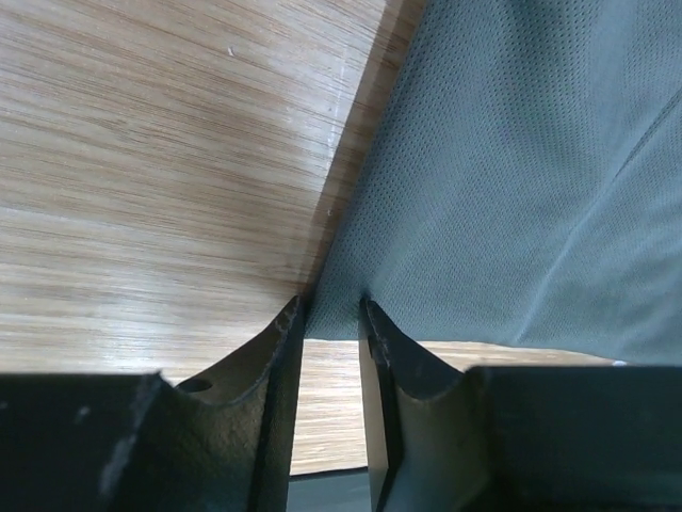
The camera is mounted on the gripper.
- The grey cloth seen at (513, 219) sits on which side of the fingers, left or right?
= right
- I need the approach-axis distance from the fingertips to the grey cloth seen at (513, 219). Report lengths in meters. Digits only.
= 0.025
